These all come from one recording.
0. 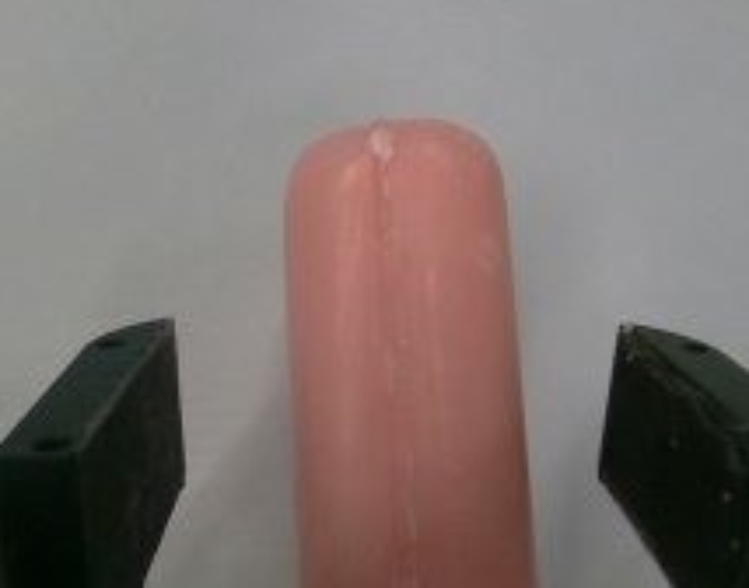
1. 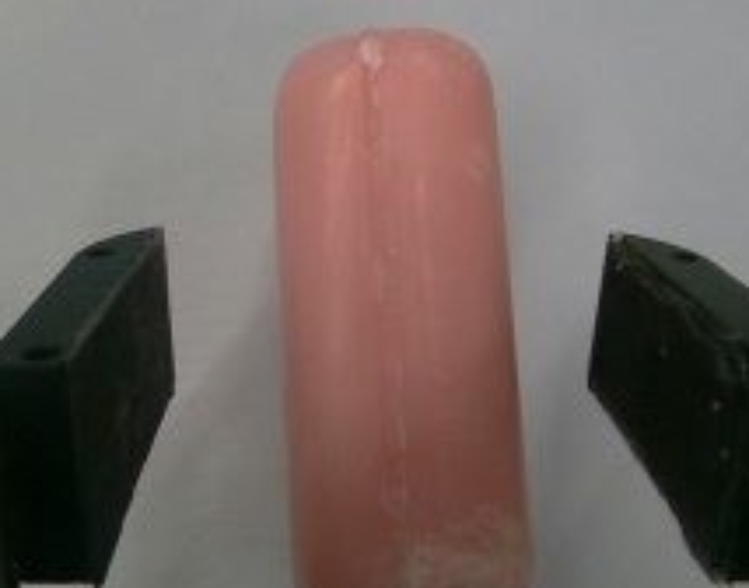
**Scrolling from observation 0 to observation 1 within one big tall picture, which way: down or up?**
down

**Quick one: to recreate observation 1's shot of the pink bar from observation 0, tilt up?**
no

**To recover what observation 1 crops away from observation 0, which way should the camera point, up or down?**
up

